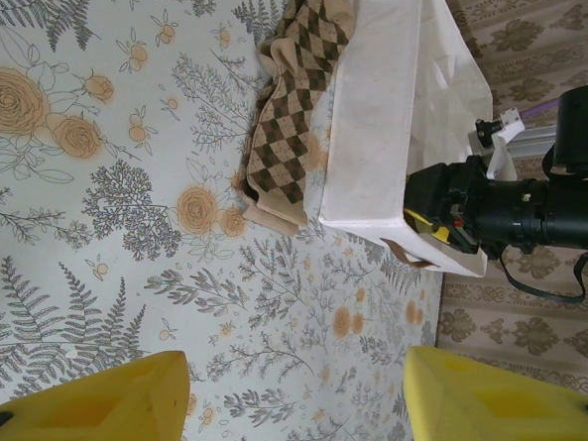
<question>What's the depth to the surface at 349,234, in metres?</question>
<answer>About 0.513 m.</answer>
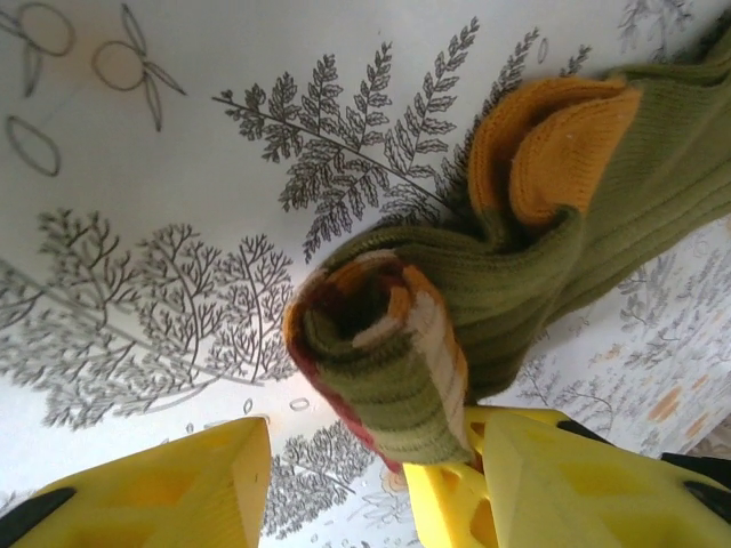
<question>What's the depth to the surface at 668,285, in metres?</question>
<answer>About 0.227 m.</answer>
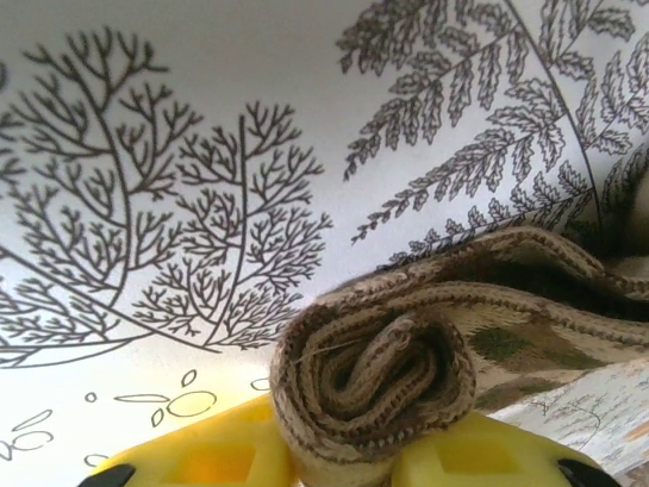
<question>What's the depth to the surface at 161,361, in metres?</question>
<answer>About 0.074 m.</answer>
